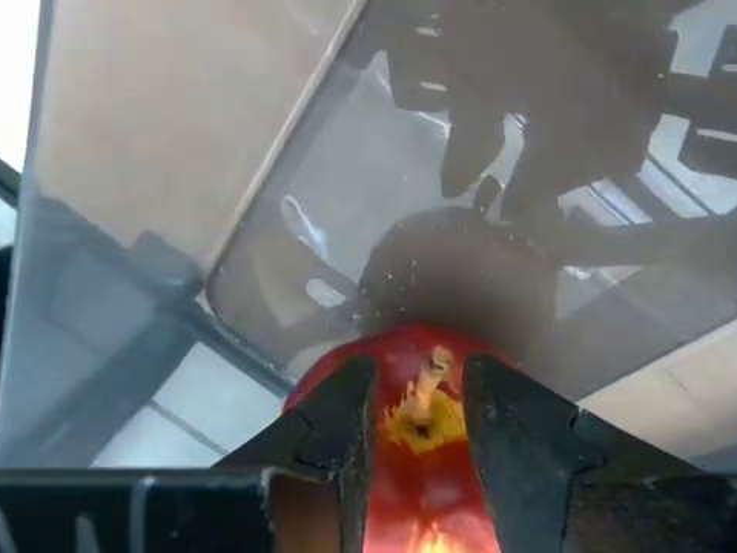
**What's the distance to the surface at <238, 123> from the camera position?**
12.2cm.

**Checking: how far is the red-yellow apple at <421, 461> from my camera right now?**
10.0cm.

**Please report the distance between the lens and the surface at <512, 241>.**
11.6cm.

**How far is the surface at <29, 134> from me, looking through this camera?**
14.7cm.

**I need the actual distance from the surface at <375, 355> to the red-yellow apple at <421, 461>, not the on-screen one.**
2.5cm.

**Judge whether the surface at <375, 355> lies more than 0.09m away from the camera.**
Yep.

